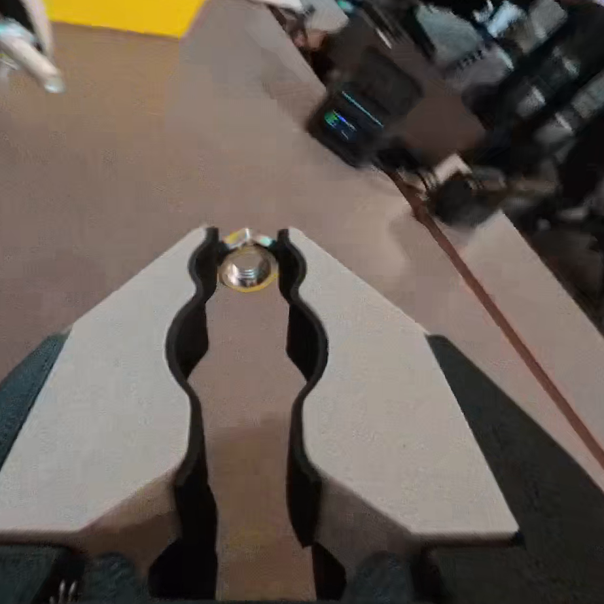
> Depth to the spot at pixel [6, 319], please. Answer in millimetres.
269 mm.
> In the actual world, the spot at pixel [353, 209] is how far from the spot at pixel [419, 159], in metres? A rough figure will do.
0.19 m.
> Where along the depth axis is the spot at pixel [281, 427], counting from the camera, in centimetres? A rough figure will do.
33 cm.
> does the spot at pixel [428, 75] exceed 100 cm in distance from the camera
No.
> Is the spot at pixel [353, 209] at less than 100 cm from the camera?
Yes.
